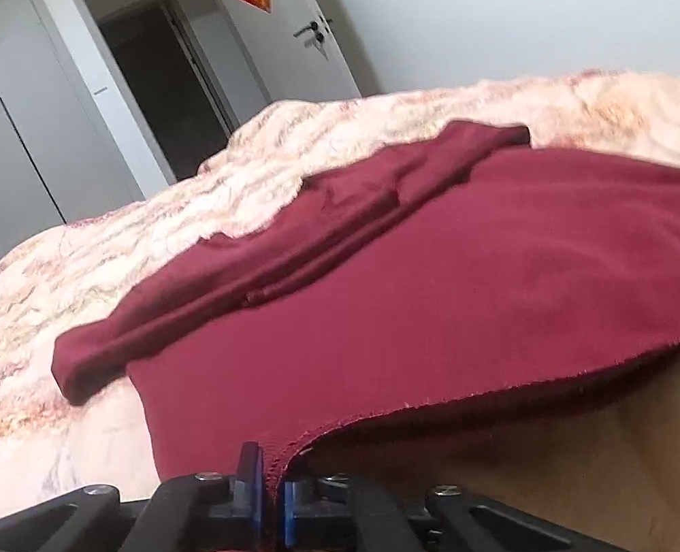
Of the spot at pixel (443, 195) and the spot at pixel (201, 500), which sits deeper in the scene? spot at pixel (443, 195)
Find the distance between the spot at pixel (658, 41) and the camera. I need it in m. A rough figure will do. 1.3
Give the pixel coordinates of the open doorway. (157, 60)
